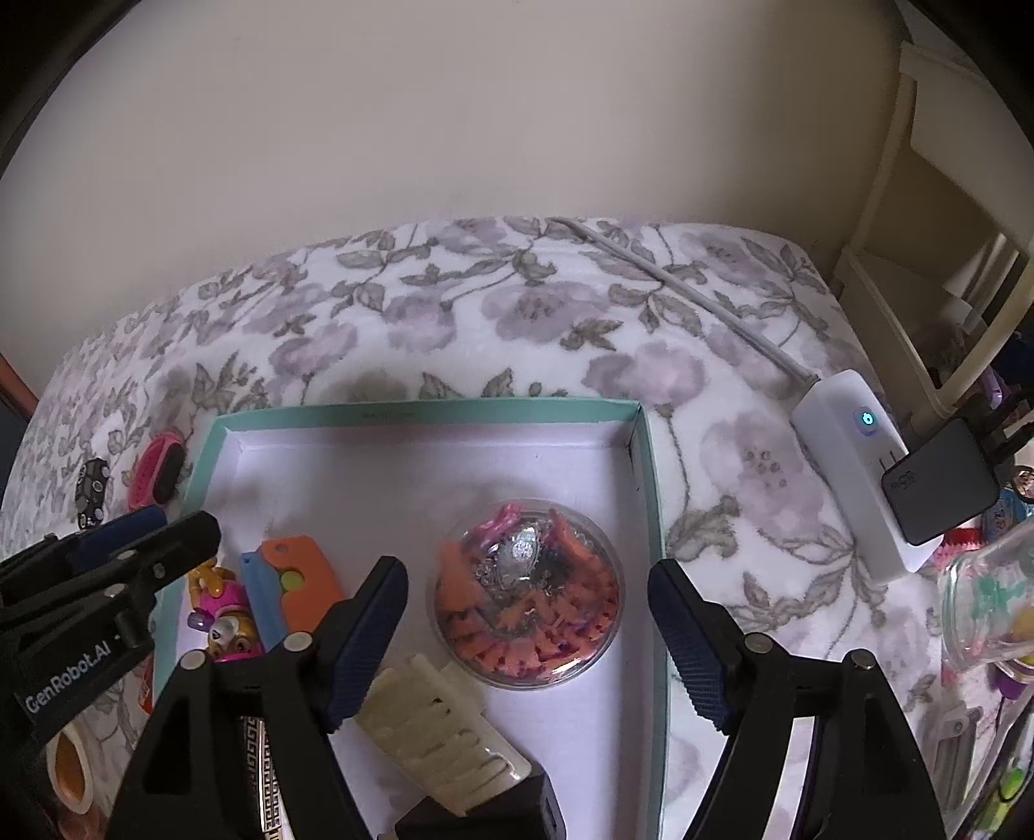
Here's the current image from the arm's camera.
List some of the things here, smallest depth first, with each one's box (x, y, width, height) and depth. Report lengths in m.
1. clear round plastic container: [430, 499, 193, 190], 0.131 m
2. small doll figurine: [188, 558, 76, 103], 0.131 m
3. white cardboard box: [155, 399, 512, 441], 0.186 m

